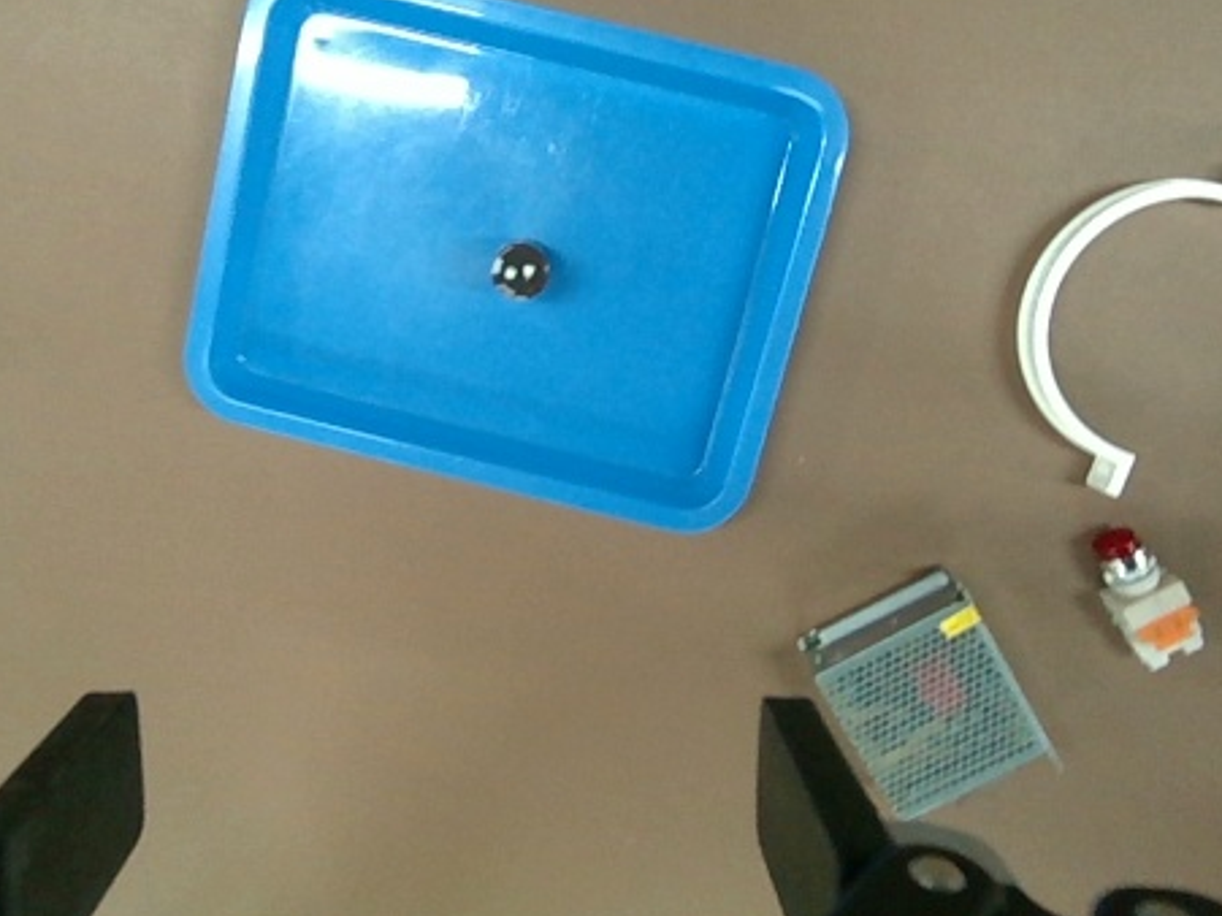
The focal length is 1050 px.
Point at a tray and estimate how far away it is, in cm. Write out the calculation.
Position in the image: (348, 307)
Edge pixels: (214, 177), (800, 314)
Apparent size = √((800 - 214)² + (314 - 177)²) = 602 px
Real size ≈ 33.7 cm
Distance from the camera = focal length × real size / apparent size = 1050 × 33.7 / 602 = 58.8 cm
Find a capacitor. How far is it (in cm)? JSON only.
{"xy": [521, 266], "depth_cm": 56.7}
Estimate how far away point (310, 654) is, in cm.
66.7
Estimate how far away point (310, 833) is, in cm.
69.1
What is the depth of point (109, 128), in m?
0.61
